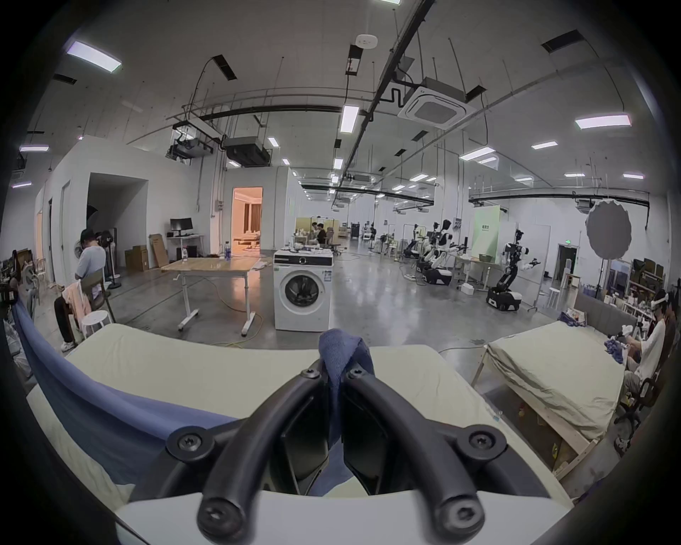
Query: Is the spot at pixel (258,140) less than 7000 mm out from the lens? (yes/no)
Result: Yes
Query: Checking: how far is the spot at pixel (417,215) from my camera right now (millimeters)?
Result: Approximately 7731 mm.
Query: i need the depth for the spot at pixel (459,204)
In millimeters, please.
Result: Approximately 5871 mm.
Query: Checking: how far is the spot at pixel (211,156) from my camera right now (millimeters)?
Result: The depth is 4909 mm.
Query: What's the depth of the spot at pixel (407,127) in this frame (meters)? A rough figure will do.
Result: It's 5.94 m away.
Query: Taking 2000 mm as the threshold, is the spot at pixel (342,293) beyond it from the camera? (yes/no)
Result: Yes
